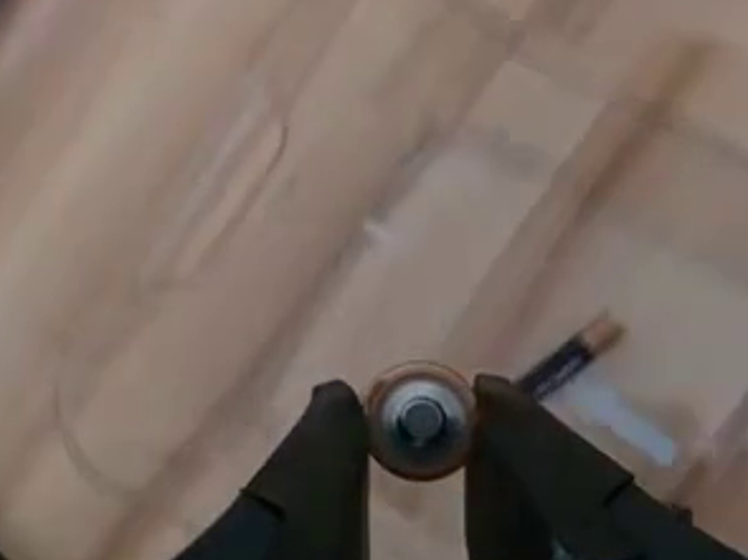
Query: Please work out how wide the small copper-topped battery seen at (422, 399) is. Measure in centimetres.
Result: 1.2 centimetres
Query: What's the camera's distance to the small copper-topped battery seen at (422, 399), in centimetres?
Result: 9.4 centimetres
